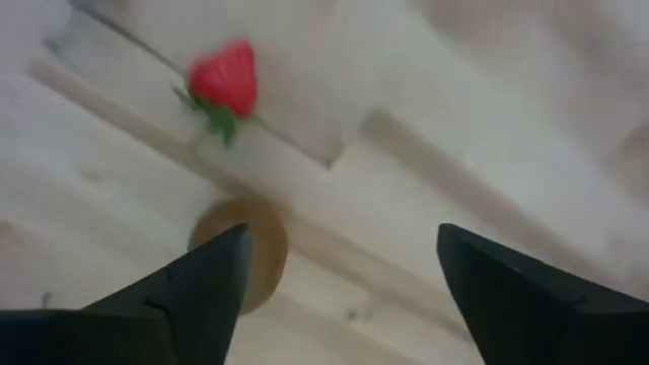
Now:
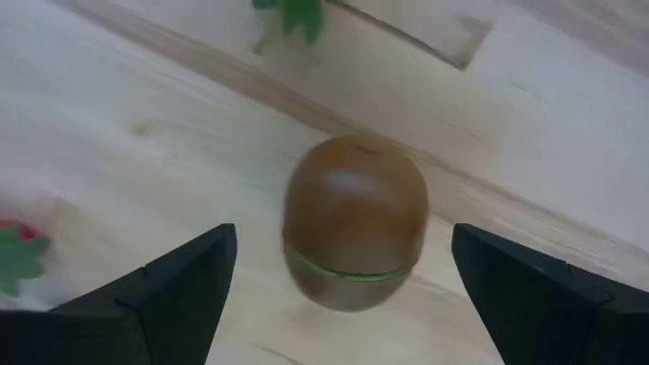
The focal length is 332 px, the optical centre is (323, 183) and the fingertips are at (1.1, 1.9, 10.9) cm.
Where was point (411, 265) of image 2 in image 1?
[275, 285]
